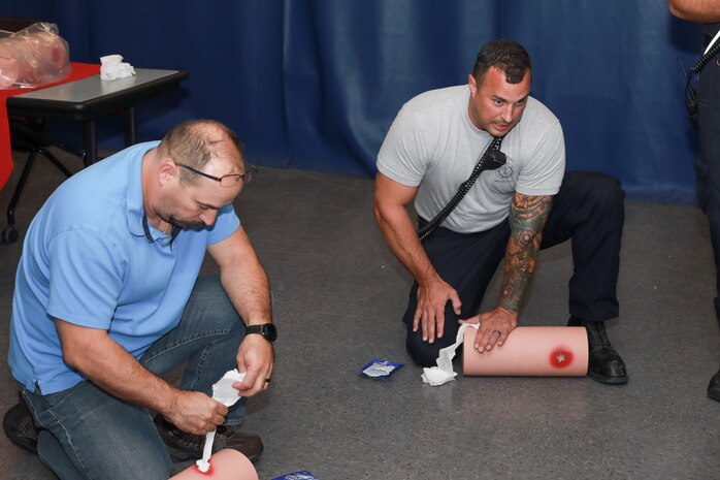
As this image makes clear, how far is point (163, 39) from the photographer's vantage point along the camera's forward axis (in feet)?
15.8

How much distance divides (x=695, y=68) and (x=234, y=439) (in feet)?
4.77

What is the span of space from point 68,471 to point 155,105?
123 inches

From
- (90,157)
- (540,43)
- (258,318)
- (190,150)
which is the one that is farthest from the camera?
(540,43)

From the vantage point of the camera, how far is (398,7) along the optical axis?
4391 millimetres

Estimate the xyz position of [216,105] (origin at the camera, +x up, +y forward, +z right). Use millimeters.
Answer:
(657, 4867, -705)

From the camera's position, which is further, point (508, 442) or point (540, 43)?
point (540, 43)

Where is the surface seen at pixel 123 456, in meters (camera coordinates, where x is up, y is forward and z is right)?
(-0.43, 1.98, -0.47)

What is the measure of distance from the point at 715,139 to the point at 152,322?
4.73 ft

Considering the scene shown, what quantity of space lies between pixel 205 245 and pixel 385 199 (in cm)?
72

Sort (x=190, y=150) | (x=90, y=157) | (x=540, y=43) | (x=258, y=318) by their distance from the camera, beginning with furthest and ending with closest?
(x=540, y=43) > (x=90, y=157) > (x=258, y=318) > (x=190, y=150)

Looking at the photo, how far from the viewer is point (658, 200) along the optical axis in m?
4.31

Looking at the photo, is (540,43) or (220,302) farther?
(540,43)

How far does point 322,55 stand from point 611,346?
225 centimetres

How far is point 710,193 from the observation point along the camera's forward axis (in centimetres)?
255

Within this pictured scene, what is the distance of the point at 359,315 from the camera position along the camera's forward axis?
318 centimetres

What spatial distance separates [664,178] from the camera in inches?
169

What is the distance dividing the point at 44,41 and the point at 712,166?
7.61 ft

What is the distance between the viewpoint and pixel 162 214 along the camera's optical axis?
194cm

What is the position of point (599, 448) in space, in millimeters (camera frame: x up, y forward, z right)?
(-506, 2414, 583)

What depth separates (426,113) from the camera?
271cm

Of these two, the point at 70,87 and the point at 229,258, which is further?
the point at 70,87

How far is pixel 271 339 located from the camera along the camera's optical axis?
220 centimetres
